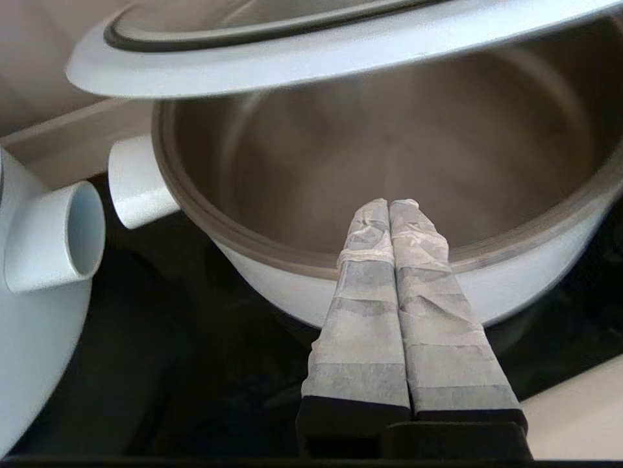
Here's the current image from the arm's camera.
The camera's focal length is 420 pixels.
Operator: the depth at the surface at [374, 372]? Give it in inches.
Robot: 3.1 in
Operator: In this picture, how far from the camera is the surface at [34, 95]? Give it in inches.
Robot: 18.9 in
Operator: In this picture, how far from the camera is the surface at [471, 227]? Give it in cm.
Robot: 31.8 cm
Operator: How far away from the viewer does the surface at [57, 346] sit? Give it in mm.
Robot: 319 mm
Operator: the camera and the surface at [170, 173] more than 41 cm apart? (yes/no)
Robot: no
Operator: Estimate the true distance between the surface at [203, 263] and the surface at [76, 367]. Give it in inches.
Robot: 4.6 in
